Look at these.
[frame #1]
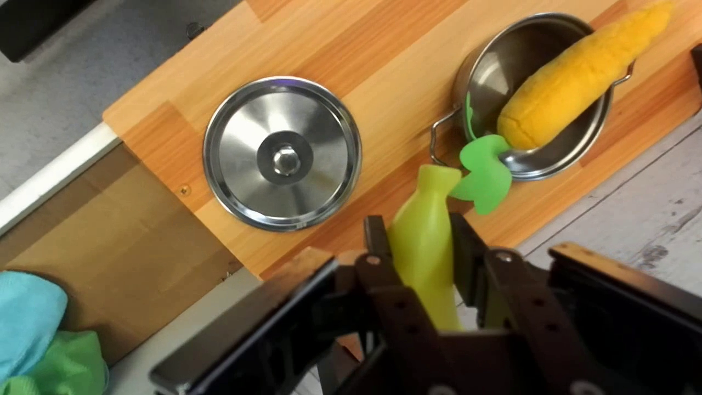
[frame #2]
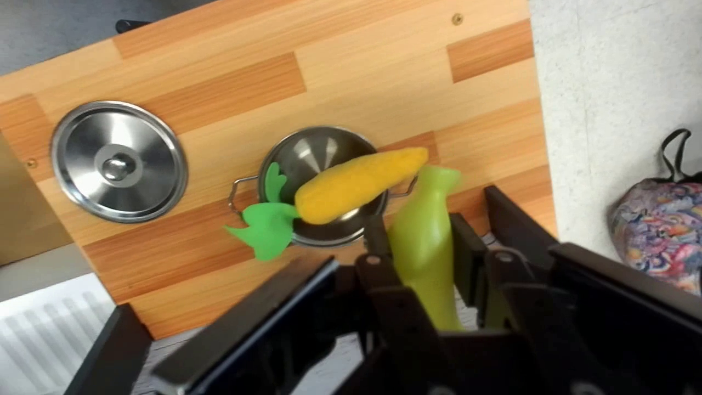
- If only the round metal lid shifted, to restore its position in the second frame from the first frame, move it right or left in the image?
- Left.
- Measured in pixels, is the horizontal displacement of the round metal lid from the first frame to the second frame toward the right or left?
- Left.
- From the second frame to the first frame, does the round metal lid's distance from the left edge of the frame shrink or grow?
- Grow.
